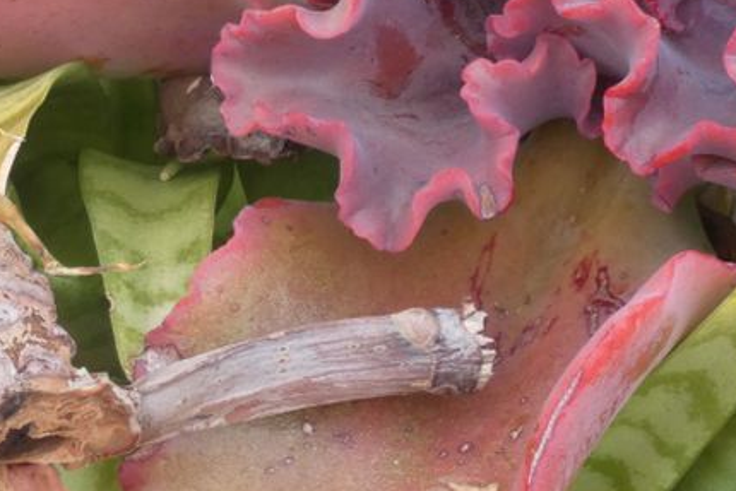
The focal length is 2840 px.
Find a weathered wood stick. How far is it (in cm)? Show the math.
Position in the image: (315, 372)
Opposite edges: (136, 401), (490, 341)
Size in pixels = sqrt((490 - 136)**2 + (401 - 341)**2) = 359 px
Physical size ~ 7.6 cm
Distance = focal length * physical size / size in pixels = 2840 * 7.6 / 359 = 60.1 cm
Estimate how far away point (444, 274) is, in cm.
64.5
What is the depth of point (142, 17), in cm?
65.0
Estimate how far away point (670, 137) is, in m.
0.627
